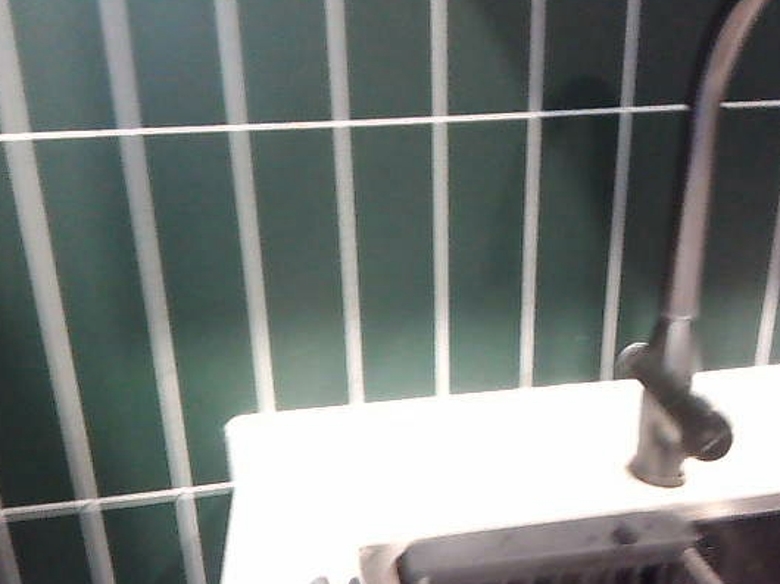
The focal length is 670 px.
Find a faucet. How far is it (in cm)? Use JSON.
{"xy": [679, 427], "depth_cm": 48.6}
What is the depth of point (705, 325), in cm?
62.1
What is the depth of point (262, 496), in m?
0.561
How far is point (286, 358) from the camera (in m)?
0.564
